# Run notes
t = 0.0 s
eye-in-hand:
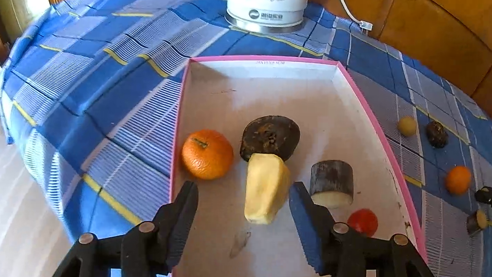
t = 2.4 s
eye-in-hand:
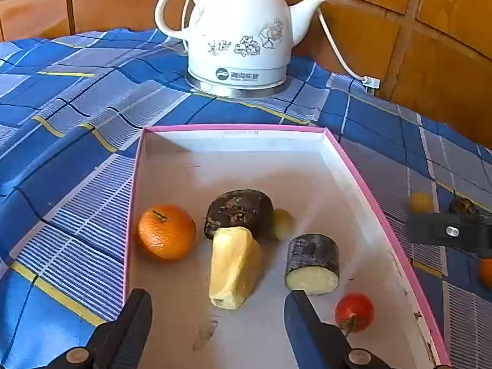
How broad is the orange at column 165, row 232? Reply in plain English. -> Around 1.6 in across.
